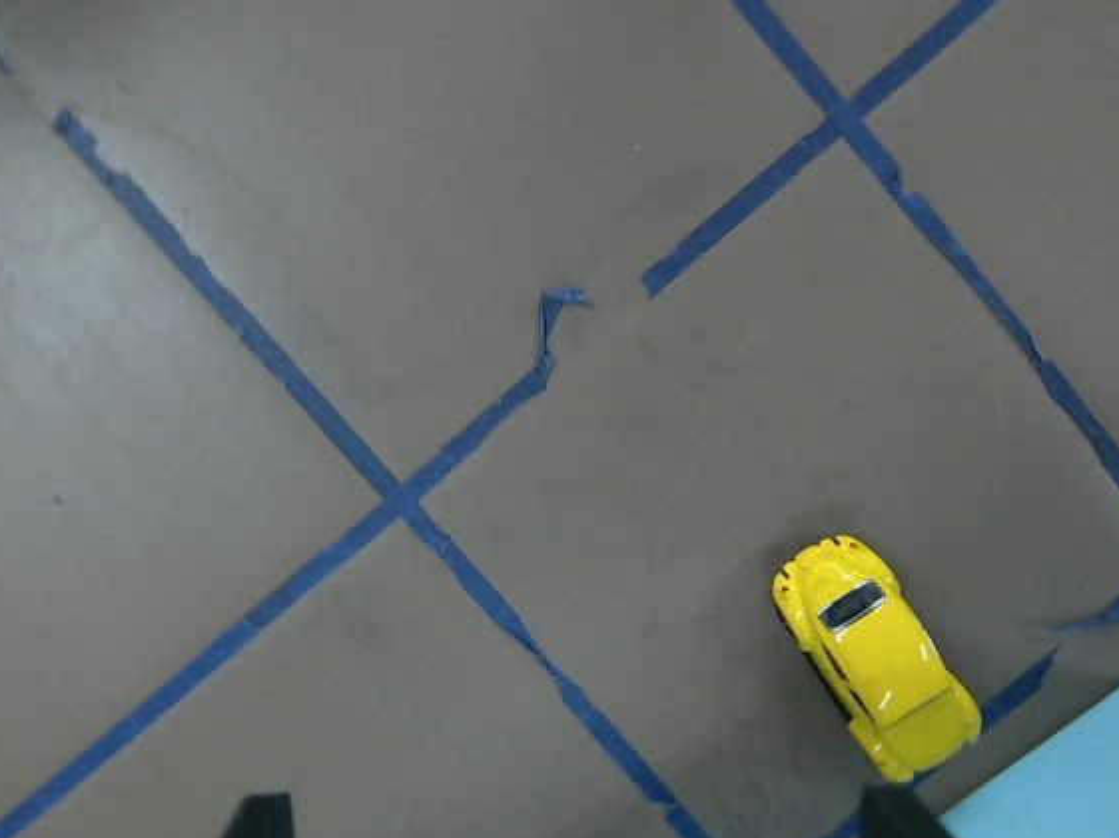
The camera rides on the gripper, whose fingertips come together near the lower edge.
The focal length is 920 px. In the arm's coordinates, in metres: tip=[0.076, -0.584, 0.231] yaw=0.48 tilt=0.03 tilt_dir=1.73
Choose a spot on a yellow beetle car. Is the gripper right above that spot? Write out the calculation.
Yellow beetle car: pixel (846, 613)
Going straight down, the gripper lands at: (528, 581)
Offset right in the image: about 0.125 m
Offset up in the image: about -0.010 m
Image right, in the arm's axes = (cos(yaw), sin(yaw)) = (cos(0.48), sin(0.48)) = (0.887, 0.462)
Image up, in the arm's axes = (-sin(yaw), cos(yaw)) = (-0.462, 0.887)
Move = offset right * image right + offset up * image up = 0.125 * (0.887, 0.462) + (-0.010) * (-0.462, 0.887) = (0.115, 0.049) m
New position = tip + move = (0.076, -0.584) + (0.115, 0.049) = (0.191, -0.535) m
Length of the move = sqrt(0.115^2 + 0.049^2) = 0.125 m
Lined up (within 0.02 m)? 0.125 >= 0.02, so no
